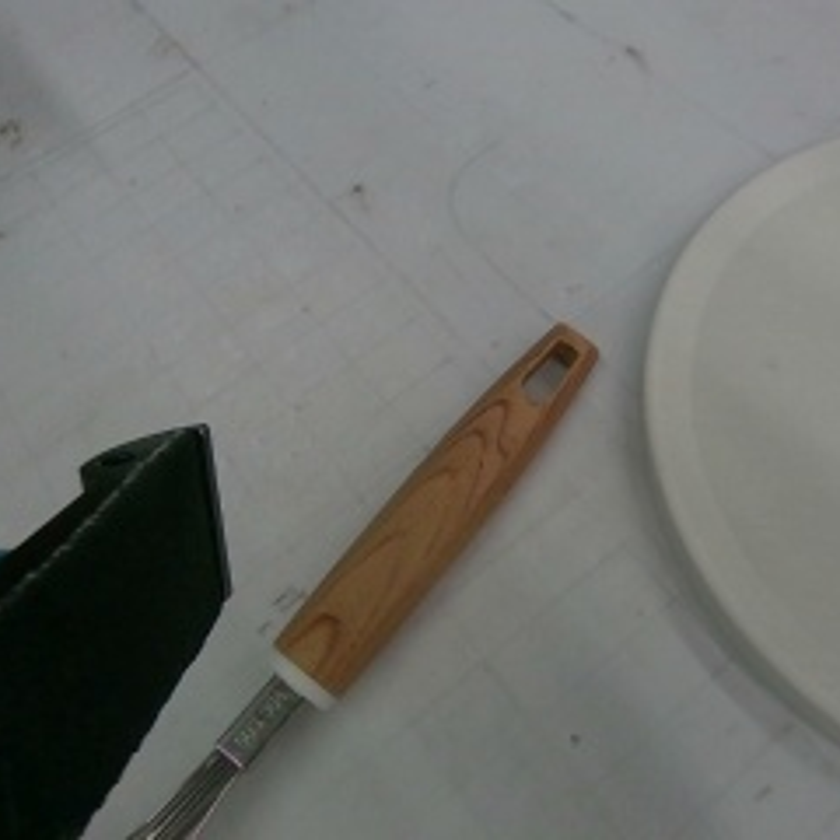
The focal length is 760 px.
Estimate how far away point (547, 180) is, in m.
0.264
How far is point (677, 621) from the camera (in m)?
0.191
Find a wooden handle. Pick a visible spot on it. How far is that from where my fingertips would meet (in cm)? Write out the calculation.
Where the fingertips would meet: at (559, 463), depth ≈ 11.2 cm
Wooden handle: at (411, 544), depth ≈ 18.9 cm
Forward = object depth - fingertip depth = 18.9 - 11.2 = 7.7 cm
Right of the fingertips ≈ -3.1 cm
Down from the fingertips ≈ 2.5 cm
Straight-line distance = √(forward² + right² + down²) = √(7.7² + (-3.1)² + 2.5²) = 8.7 cm
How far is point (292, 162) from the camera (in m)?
0.280
